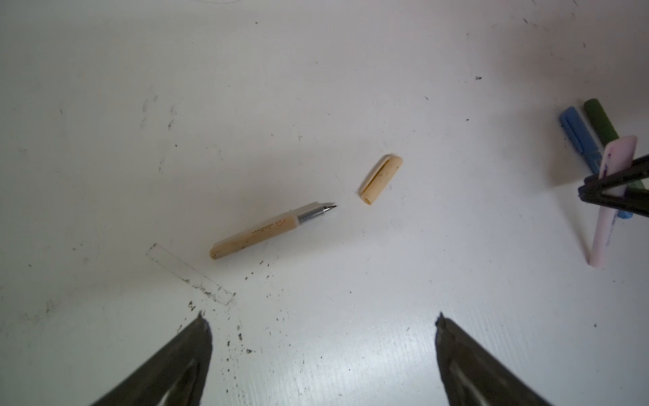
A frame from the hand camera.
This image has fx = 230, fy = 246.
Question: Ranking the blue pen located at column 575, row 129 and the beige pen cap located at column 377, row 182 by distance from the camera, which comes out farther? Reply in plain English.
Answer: The blue pen, I'd say.

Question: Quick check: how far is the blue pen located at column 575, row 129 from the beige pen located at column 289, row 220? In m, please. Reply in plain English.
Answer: Around 0.362 metres, point to point.

